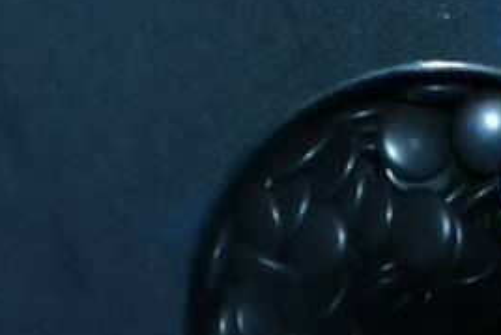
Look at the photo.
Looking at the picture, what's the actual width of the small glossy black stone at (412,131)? 1.8 centimetres
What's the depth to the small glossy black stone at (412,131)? 21.7 centimetres
